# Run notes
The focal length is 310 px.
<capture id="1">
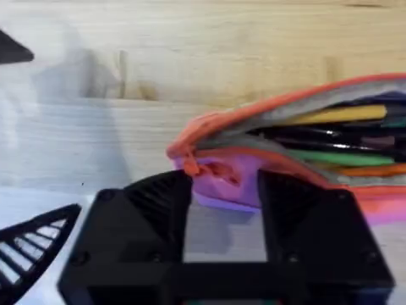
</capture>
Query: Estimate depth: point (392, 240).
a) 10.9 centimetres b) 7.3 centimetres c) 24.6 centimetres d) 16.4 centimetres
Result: c)
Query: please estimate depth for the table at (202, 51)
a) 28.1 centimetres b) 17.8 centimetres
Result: a)
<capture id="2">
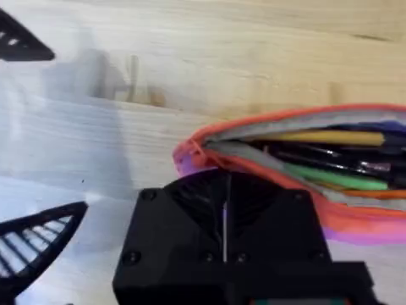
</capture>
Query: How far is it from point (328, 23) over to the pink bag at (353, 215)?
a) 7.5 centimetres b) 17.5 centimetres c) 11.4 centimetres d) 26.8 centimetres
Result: b)
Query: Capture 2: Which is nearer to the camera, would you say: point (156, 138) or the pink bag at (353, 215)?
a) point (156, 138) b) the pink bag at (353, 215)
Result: b)
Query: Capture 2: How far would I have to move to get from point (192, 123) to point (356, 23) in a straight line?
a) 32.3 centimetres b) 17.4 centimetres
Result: b)
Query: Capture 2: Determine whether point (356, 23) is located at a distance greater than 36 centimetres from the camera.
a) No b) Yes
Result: a)
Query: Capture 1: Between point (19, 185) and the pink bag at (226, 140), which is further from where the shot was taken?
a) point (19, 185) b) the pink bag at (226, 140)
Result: a)
